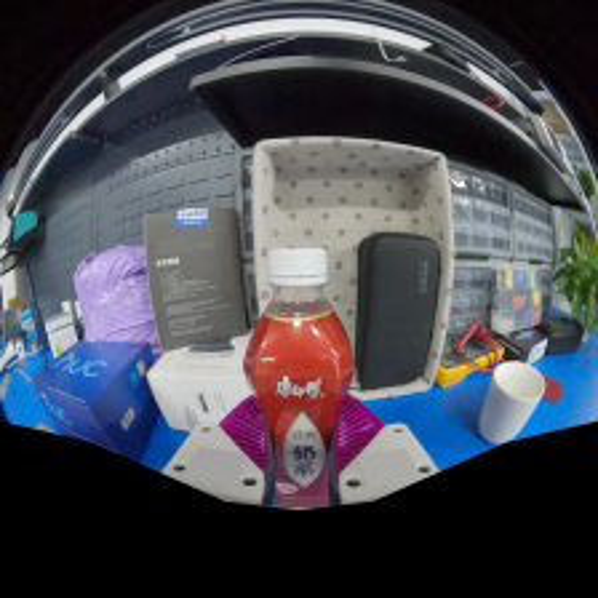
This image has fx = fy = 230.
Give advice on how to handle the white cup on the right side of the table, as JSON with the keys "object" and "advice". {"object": "white cup", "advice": "Grip it gently around its sides and keep it upright in case there is liquid inside."}
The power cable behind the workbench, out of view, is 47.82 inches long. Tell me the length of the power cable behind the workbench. 47.82 inches
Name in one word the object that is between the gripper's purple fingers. Bottle
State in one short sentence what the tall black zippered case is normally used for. It is used for storing and protecting items while they are carried.
At what distance from the camera does the patterned panel at (x=343, y=201) appear? Round it. about 32 centimeters
